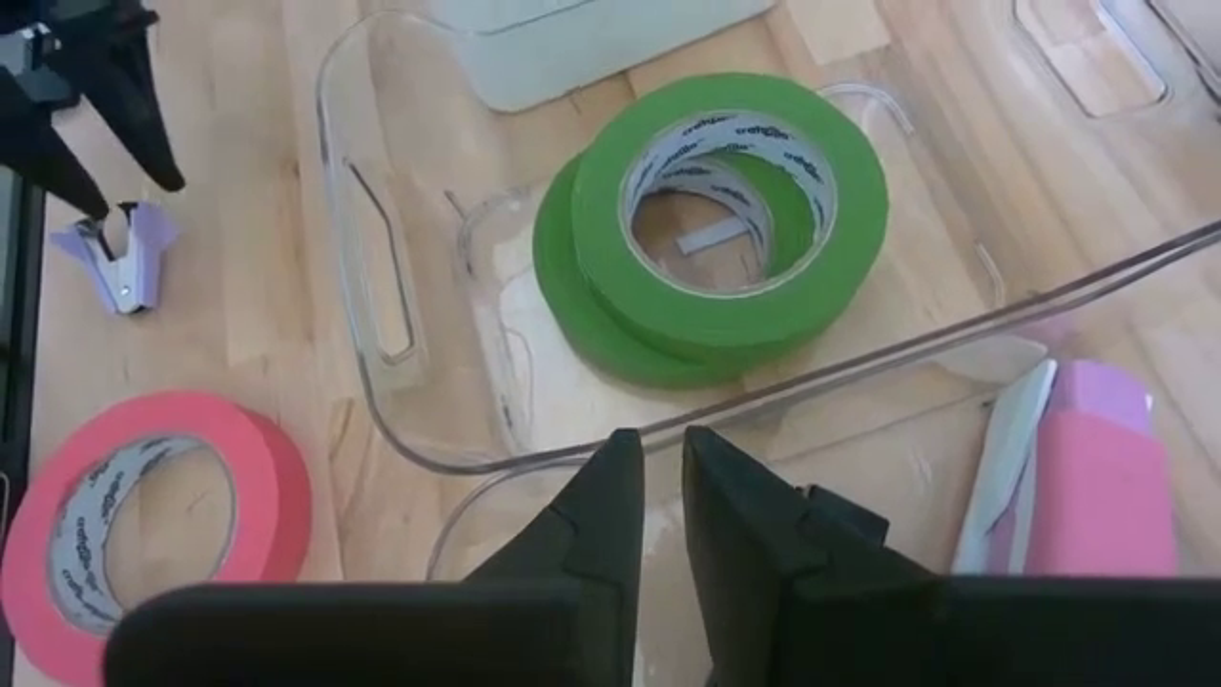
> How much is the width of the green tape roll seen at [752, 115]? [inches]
about 4.8 in
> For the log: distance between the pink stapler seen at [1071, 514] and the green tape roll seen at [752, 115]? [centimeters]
about 17.6 cm
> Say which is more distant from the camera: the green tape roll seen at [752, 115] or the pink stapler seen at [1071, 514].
the green tape roll
